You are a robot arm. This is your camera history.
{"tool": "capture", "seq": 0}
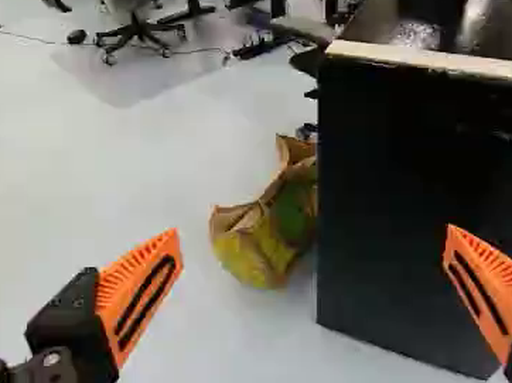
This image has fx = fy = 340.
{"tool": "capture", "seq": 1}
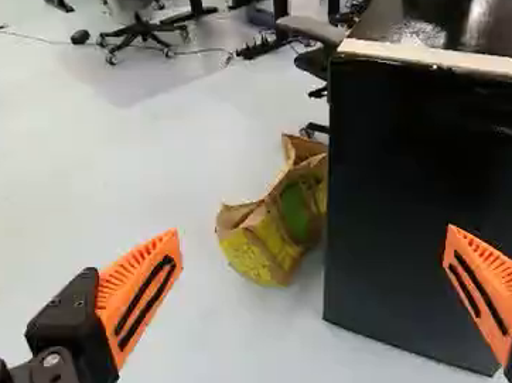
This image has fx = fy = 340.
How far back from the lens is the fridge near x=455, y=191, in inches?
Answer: 19 inches
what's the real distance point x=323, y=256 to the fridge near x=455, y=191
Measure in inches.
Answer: 28 inches
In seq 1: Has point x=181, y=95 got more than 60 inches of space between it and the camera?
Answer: yes
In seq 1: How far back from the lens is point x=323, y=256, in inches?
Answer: 45 inches
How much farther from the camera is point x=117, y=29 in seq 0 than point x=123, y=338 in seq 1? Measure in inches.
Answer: 98 inches
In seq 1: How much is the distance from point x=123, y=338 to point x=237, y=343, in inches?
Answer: 36 inches
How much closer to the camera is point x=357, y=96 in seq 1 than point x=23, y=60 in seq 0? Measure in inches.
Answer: 88 inches
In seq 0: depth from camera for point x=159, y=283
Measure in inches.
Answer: 7 inches
